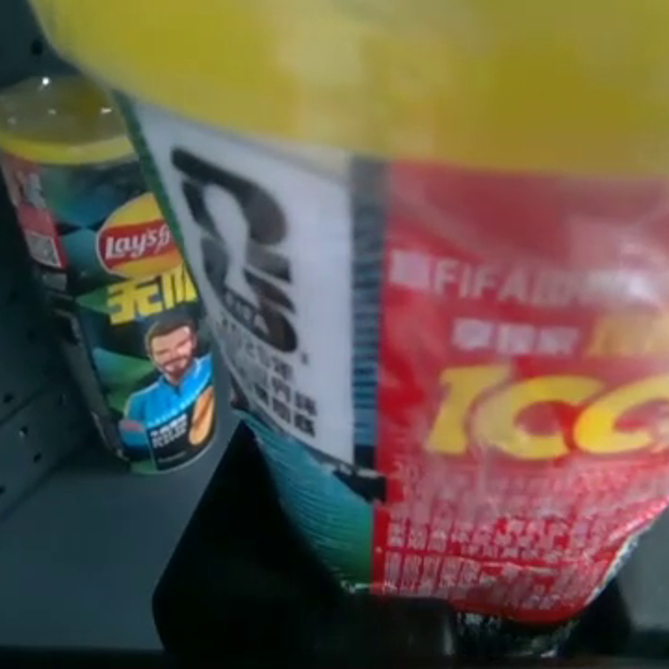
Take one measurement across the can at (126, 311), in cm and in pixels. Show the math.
Physical size: about 19.2 cm
Edges: (43, 78), (181, 463)
Apparent size = sqrt((181 - 43)^2 + (463 - 78)^2) = 409 px
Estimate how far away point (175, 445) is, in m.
0.323
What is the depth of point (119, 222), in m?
0.236
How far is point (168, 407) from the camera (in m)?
0.305
